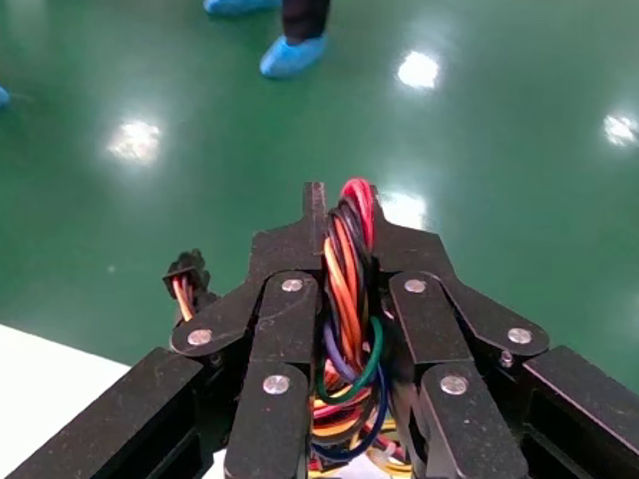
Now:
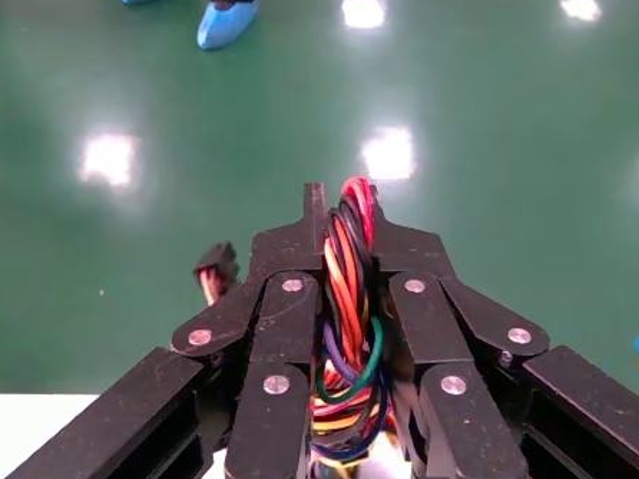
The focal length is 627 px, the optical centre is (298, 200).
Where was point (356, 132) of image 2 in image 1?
[378, 192]
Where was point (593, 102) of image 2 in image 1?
[603, 229]
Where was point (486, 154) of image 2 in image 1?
[490, 247]
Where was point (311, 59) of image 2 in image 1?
[358, 113]
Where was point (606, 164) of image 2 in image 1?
[597, 289]
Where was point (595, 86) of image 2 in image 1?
[608, 215]
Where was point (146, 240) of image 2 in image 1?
[163, 233]
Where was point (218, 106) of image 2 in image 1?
[261, 131]
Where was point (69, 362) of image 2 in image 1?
[63, 322]
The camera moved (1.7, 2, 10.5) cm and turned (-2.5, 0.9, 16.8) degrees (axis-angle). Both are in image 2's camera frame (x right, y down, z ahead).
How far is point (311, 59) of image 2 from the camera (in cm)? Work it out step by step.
Match in image 1: (358, 113)
Lens distortion: small
With the camera's turn undone = (358, 113) rotated by (2.5, -0.9, -16.8) degrees = (317, 73)
Parallax in y = 73 − 59 = 14 px
Pixels from centre = 73 − 200 = -127 px
Depth = (focal length × move down − pixels from centre × move ahead) / parallax = (627 × 2 − (-127) × 10.5) / 14 = (1254 − (-1333.5)) / 14 = 2587.5 / 14 = 184.8 cm
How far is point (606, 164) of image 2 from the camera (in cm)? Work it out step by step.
Match in image 1: (597, 289)
Lens distortion: small
With the camera's turn undone = (597, 289) rotated by (2.5, -0.9, -16.8) degrees = (593, 173)
Parallax in x = 593 − 606 = -13 px
Pixels from centre = 593 − 298 = 295 px
Depth = (focal length × move right − pixels from centre × move ahead) / parallax = (627 × 1.7 − 295 × 10.5) / (-13) = (1065.9 − 3097.5) / (-13) = -2031.6 / (-13) = 156.3 cm
